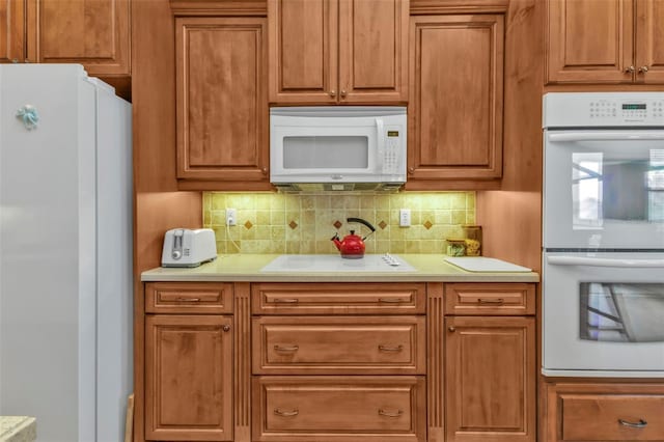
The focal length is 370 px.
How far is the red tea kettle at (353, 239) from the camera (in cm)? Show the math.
Edge pixels: (367, 221), (341, 255)
Actual size ~ 25.5 cm
Size in pixels = sqrt((367 - 341)**2 + (255 - 221)**2) = 43 px
Depth = focal length * actual size / size in pixels = 370 * 25.5 / 43 = 219.4 cm
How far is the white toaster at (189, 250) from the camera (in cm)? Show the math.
Edge pixels: (162, 248), (216, 248)
Actual size ~ 26.9 cm
Size in pixels = 216 - 162 = 54 px
Depth = focal length * actual size / size in pixels = 370 * 26.9 / 54 = 184.3 cm
